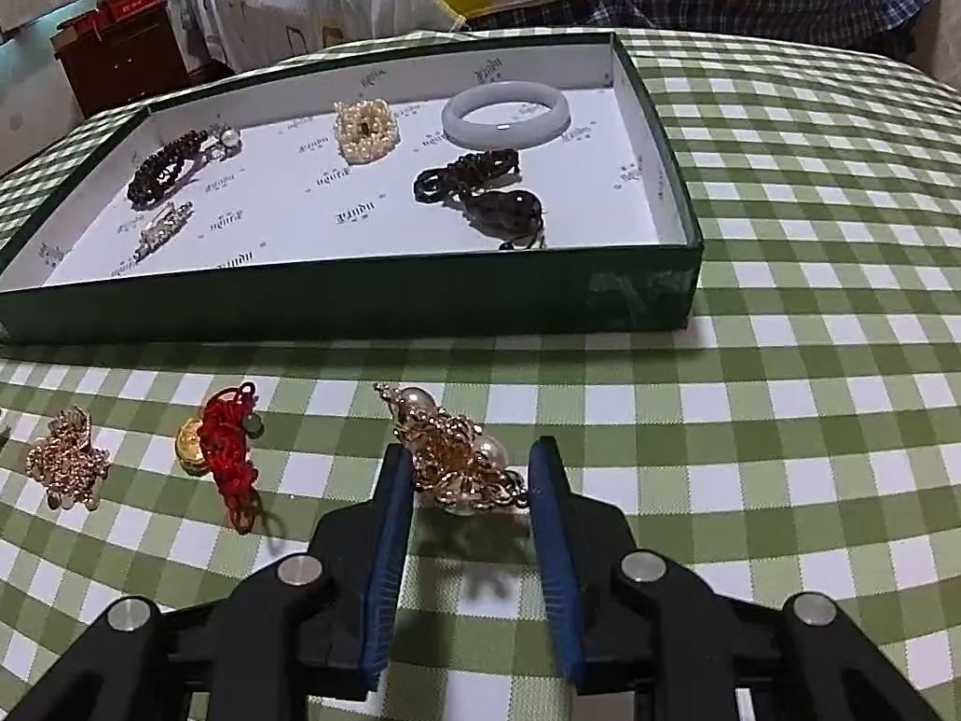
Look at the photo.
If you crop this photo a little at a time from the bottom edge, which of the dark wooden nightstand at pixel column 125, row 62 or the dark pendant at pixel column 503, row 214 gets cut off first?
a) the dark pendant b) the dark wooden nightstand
a
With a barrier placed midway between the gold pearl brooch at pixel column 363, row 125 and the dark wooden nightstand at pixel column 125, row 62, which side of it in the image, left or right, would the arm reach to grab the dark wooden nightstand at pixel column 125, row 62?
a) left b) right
a
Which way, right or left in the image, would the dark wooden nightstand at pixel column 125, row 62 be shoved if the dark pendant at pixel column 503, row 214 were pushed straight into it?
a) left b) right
a
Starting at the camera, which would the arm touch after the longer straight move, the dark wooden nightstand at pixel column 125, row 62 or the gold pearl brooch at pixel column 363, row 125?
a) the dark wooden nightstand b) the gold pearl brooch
a
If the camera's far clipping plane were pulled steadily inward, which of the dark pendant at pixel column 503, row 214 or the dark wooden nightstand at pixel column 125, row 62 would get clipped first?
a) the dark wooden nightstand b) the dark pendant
a
